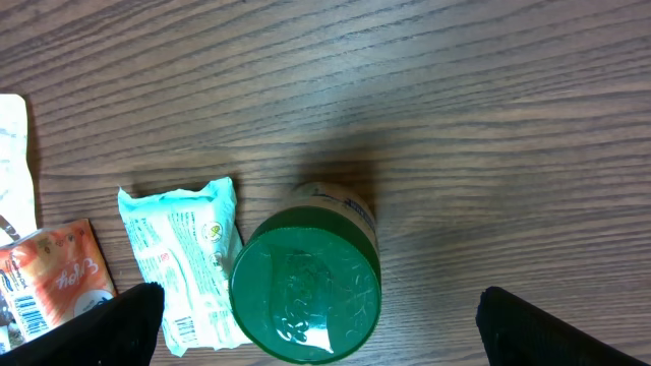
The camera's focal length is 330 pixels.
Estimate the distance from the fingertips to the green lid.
1.6 inches
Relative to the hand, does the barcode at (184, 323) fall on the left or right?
Left
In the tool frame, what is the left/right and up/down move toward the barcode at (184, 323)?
Left 3.8 inches, down 4.4 inches
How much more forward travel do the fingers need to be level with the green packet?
3.9 inches
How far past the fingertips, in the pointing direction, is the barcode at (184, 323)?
3.6 inches
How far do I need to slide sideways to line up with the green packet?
Left 3.4 inches
